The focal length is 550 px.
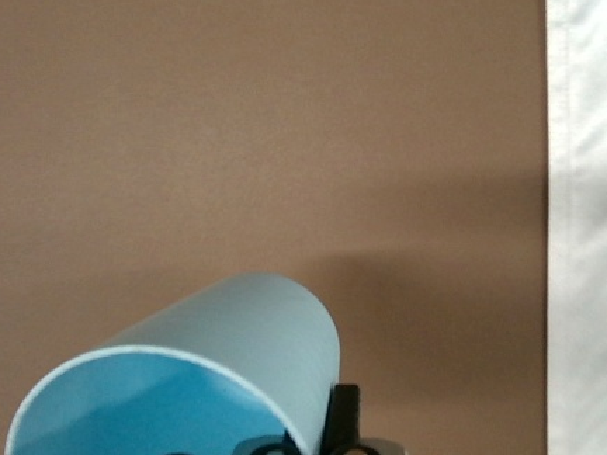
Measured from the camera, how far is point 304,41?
28.6 cm

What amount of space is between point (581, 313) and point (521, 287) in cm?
3.4

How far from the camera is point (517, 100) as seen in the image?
0.889 feet

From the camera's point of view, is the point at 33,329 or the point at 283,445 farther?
the point at 33,329

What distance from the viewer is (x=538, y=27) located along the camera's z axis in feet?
0.872

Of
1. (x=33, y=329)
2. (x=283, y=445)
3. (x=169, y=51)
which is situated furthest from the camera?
(x=33, y=329)

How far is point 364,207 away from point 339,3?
0.107 m

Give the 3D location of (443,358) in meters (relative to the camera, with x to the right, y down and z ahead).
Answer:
(0.076, 0.071, 0.289)

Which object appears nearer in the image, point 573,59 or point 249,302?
point 249,302

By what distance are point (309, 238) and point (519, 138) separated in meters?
0.122

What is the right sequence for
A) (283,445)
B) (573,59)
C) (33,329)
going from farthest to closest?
(33,329), (573,59), (283,445)

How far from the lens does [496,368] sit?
28.4 centimetres

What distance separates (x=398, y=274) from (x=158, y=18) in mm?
187

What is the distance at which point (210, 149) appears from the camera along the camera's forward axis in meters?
0.300

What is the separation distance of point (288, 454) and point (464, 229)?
18.9cm

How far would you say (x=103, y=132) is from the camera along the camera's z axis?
309mm

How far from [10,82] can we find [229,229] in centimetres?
14.5

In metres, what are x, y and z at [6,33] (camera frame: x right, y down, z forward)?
(-0.160, -0.106, 0.312)

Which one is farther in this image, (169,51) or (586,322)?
(169,51)

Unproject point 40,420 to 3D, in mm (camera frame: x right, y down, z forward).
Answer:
(-62, 46, 135)

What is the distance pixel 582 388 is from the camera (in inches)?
10.86

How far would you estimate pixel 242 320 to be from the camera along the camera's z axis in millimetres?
137

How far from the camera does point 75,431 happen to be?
0.482ft
